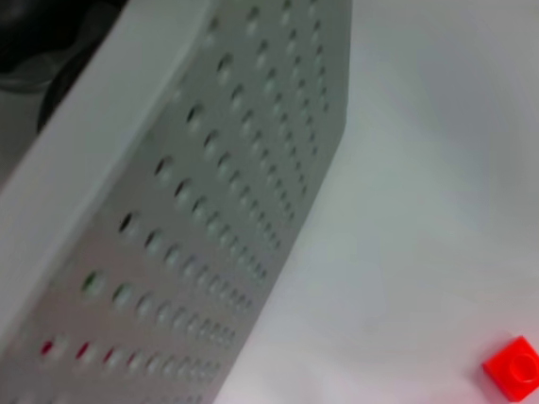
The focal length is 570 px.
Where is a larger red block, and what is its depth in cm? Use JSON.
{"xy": [516, 370], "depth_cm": 19.3}
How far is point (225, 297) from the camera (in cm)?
15.6
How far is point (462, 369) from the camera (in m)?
0.199
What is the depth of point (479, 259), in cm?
21.1
